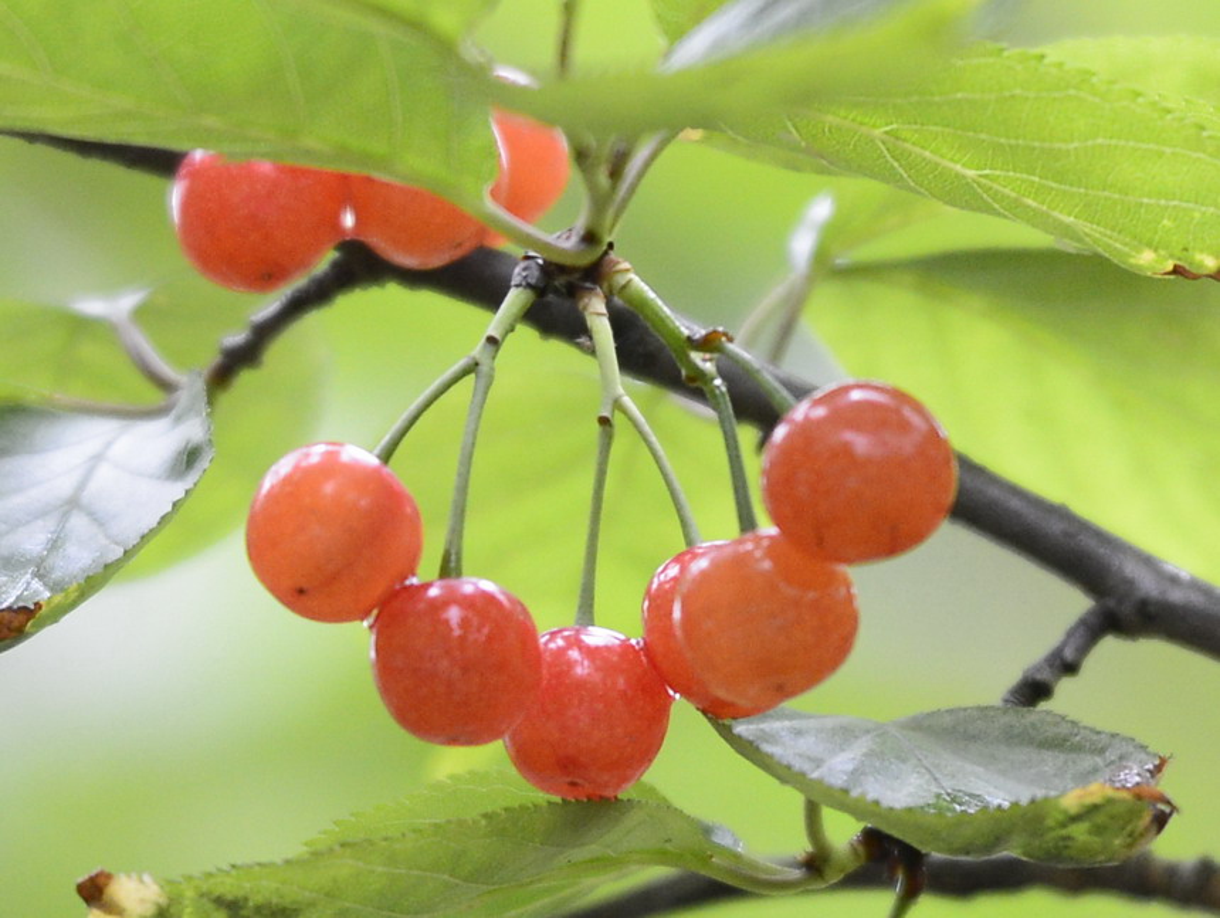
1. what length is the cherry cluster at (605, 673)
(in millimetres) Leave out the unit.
56
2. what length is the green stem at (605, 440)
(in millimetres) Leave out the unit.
31
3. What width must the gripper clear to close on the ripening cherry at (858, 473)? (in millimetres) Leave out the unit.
15
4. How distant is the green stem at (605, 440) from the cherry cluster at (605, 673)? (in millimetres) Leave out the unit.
23
